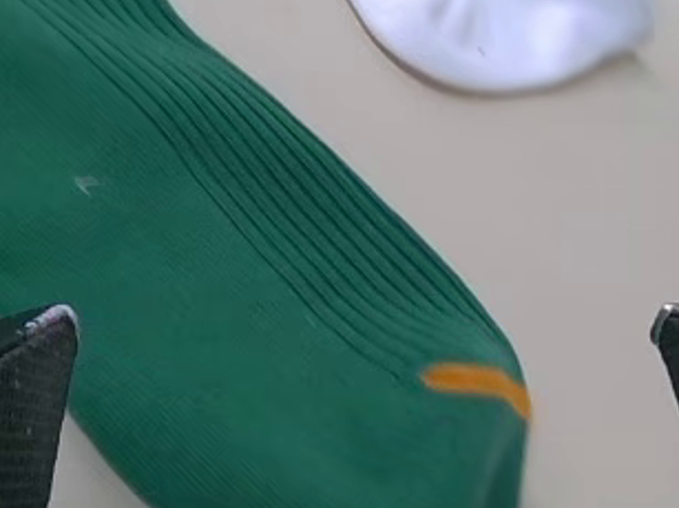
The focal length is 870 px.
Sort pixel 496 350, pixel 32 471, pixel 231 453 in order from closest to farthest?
pixel 32 471 → pixel 231 453 → pixel 496 350

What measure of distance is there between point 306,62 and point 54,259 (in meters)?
0.080

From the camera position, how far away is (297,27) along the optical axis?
21.0cm

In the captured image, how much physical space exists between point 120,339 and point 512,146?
0.357 feet

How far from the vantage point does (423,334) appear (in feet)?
0.581

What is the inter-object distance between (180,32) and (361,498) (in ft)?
0.358

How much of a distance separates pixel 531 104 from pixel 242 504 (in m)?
0.129

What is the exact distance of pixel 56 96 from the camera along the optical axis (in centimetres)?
17.0

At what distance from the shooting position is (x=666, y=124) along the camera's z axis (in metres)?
0.236

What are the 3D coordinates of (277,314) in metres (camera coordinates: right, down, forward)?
(-0.012, 0.012, 0.167)

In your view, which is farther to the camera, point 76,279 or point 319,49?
point 319,49

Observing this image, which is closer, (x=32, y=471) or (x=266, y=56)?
(x=32, y=471)

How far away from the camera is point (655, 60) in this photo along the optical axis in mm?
247

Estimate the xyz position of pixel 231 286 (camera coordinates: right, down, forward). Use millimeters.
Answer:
(-21, 6, 166)

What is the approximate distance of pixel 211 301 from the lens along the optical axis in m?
0.163

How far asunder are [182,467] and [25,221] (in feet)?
0.177

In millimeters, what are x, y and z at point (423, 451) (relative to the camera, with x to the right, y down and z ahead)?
(15, 37, 162)

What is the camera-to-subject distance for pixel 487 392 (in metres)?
0.173

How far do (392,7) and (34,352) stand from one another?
15.7 centimetres

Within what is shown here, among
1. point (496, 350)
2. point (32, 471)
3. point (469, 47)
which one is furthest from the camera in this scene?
point (469, 47)

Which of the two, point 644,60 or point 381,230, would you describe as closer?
point 381,230

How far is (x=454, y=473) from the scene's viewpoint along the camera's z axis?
0.162 m

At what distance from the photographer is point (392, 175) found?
0.649 feet
